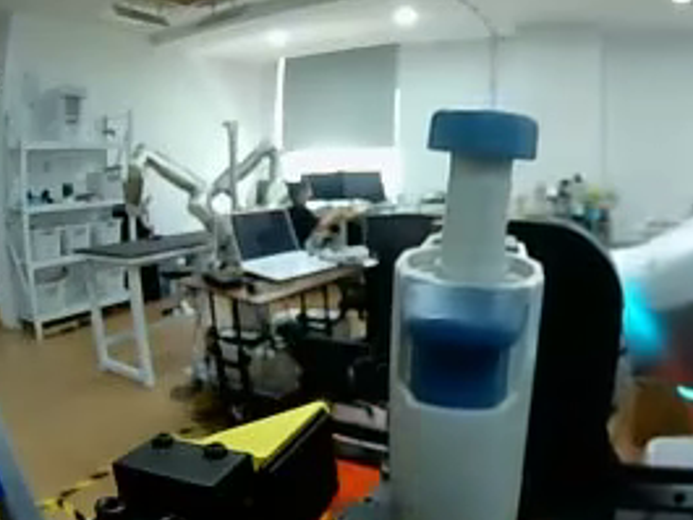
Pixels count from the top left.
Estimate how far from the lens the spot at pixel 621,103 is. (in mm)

4418 millimetres.

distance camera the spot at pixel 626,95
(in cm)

438.4 centimetres.

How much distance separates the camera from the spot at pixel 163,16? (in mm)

4552 millimetres.

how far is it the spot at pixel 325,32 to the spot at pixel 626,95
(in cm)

295.2 centimetres.

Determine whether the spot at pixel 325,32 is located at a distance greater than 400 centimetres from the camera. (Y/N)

Y.

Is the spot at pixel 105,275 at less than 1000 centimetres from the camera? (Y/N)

Y.

